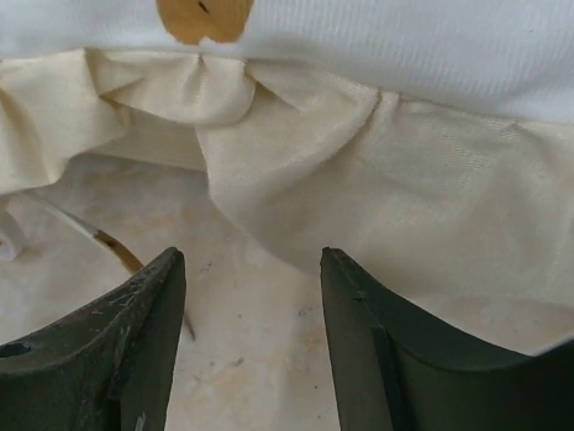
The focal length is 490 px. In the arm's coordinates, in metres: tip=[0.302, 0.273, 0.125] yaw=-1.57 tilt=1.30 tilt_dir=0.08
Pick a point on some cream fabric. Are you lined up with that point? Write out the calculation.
Cream fabric: at (449, 200)
Where the gripper would land, going straight down: (315, 316)
Error right in the image ≈ 0.057 m
Error up in the image ≈ 0.007 m
Image right, in the arm's axes = (cos(yaw), sin(yaw)) = (cos(-1.57), sin(-1.57)) = (0.001, -1.000)
Image up, in the arm's axes = (-sin(yaw), cos(yaw)) = (1.000, 0.001)
Move = error right × image right + error up × image up = 0.057 × (0.001, -1.000) + 0.007 × (1.000, 0.001) = (0.007, -0.057) m
Goal = tip + move = (0.302, 0.273) + (0.007, -0.057) = (0.309, 0.216) m
Length of the move = √(0.007² + (-0.057)²) = 0.057 m
Lined up (within 0.02 m)? 0.057 ≥ 0.02, so no
